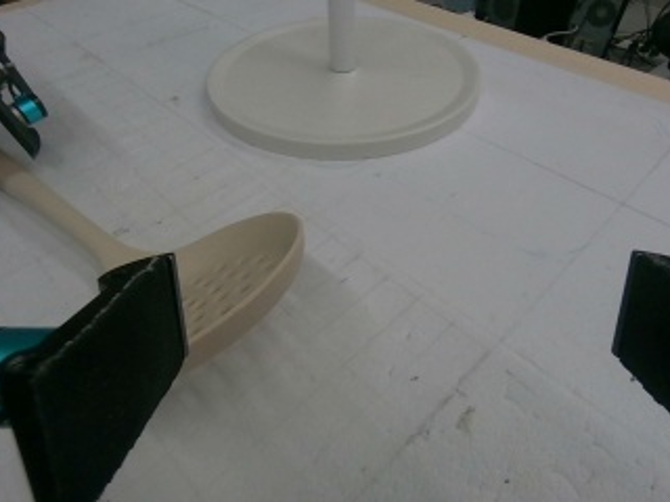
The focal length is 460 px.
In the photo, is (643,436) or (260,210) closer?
(643,436)

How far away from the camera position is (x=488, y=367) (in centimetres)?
18.5

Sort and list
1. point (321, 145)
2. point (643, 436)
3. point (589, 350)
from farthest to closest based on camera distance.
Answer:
point (321, 145)
point (589, 350)
point (643, 436)

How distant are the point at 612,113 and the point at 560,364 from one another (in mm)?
218

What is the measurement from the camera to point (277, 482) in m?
0.16

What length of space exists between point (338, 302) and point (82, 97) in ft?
0.93

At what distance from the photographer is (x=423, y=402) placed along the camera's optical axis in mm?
176

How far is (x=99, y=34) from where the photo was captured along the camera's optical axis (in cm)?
44.2

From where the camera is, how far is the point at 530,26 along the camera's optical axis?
59.07 inches

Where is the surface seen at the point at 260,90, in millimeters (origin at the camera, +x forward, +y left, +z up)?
(332, 54, 116)

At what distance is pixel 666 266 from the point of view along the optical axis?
0.08 metres

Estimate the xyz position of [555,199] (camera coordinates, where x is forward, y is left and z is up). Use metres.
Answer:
(0.252, -0.125, 0.029)

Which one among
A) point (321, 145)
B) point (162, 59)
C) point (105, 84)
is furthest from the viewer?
point (162, 59)

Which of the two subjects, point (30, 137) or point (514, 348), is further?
point (30, 137)

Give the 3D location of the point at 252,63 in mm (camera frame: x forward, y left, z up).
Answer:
(363, 65, 149)

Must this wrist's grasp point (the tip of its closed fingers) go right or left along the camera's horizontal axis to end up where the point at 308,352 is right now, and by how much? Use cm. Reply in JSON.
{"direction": "left", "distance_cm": 2.3}

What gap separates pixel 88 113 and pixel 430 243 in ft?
0.89

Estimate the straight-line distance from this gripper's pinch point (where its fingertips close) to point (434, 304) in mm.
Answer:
103

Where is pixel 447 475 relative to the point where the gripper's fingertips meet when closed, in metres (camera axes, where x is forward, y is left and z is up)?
(0.045, -0.027, -0.072)

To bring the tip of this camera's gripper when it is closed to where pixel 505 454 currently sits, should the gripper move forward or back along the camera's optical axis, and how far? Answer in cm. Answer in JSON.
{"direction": "forward", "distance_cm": 4.9}

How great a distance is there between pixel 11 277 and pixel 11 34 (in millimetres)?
348

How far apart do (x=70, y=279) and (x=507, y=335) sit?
209 millimetres

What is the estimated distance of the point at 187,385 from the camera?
18.5 centimetres

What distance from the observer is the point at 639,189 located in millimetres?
256

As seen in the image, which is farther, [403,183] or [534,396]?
[403,183]

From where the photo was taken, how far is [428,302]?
208mm

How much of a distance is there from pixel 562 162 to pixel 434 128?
8.1 cm
